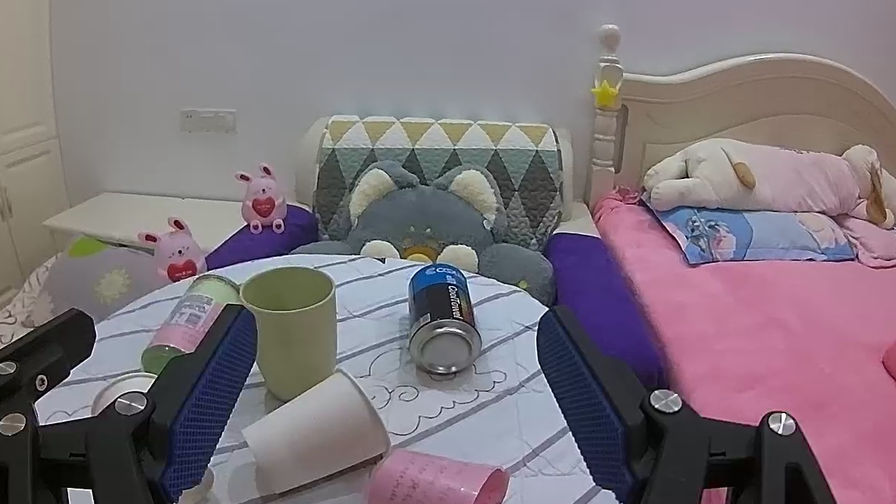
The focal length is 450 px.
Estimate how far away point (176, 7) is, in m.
1.380
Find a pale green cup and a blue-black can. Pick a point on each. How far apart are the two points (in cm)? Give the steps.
Pale green cup: at (307, 346), depth ≈ 33.5 cm
Blue-black can: at (445, 340), depth ≈ 38.0 cm
Gap in the image plane ≈ 11.3 cm
Depth gap = 38.0 - 33.5 = 4.5 cm
Distance = √(gap in the image plane² + depth gap²) = √(11.3² + 4.5²) = 12.2 cm
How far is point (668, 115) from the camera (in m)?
1.157
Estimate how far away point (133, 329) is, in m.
0.430
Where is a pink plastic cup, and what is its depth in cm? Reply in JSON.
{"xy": [437, 502], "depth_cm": 20.8}
